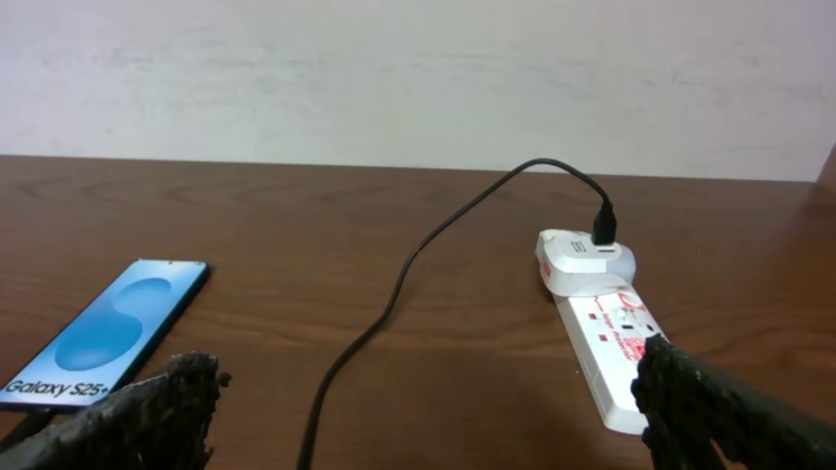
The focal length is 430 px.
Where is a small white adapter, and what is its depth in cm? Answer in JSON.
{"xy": [588, 272], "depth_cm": 33.3}
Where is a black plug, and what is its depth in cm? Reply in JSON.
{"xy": [605, 222], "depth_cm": 34.1}
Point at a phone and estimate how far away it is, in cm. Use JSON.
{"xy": [97, 353], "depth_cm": 29.8}
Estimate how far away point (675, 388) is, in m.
0.080
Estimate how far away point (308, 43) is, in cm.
54.4
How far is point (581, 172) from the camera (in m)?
0.597
